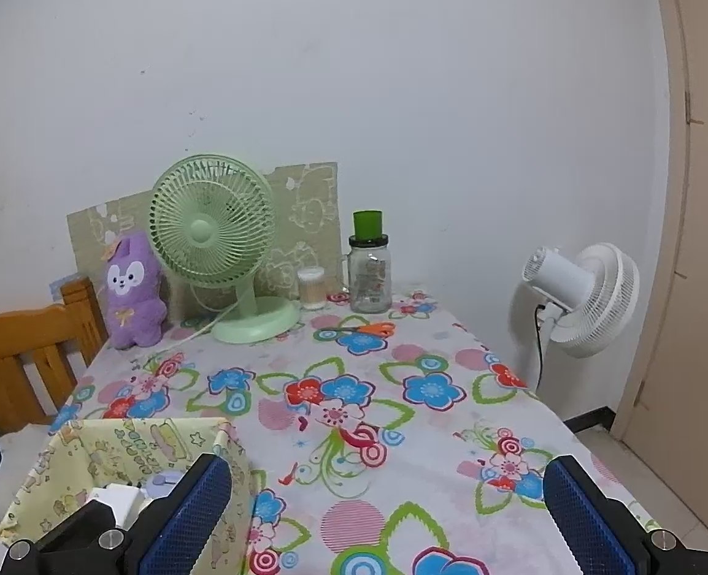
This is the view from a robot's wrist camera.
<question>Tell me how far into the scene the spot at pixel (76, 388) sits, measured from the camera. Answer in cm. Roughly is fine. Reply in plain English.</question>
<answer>Along the camera's viewing axis, the spot at pixel (76, 388) is 52 cm out.</answer>
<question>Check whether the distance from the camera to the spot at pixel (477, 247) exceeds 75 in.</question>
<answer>No.</answer>
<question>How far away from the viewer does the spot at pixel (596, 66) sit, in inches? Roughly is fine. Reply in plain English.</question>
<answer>In camera coordinates, the spot at pixel (596, 66) has a depth of 30 in.</answer>
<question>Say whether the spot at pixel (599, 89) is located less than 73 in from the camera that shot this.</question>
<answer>Yes.</answer>
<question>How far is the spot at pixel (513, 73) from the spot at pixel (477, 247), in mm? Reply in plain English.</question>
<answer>The direct distance between the spot at pixel (513, 73) and the spot at pixel (477, 247) works out to 448 mm.</answer>
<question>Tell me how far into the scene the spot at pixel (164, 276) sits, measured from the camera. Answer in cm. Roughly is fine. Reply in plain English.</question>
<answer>The spot at pixel (164, 276) sits 73 cm from the camera.</answer>
